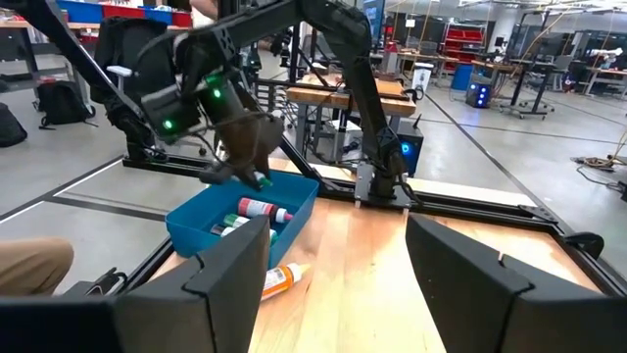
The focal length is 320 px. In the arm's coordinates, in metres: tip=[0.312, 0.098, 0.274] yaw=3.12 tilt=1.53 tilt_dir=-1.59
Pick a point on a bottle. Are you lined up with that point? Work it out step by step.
Bottle: at (284, 276)
Where the gripper would land if lowered straight down: below the picture
Error right in the picture ≈ -0.033 m
Error up in the picture ≈ 0.274 m
Picture right, in the arm's axes = (cos(yaw), sin(yaw)) = (cos(3.12), sin(3.12)) = (-1.000, 0.022)
Picture up, in the arm's axes = (-sin(yaw), cos(yaw)) = (-0.022, -1.000)
Move = error right × picture right + error up × picture up = -0.033 × (-1.000, 0.022) + 0.274 × (-0.022, -1.000) = (0.027, -0.275) m
Target = tip + move = (0.312, 0.098) + (0.027, -0.275) = (0.339, -0.177) m
Distance to move = √(0.027² + (-0.275)²) = 0.276 m
Lined up (within 0.02 m)? 0.276 ≥ 0.02, so no
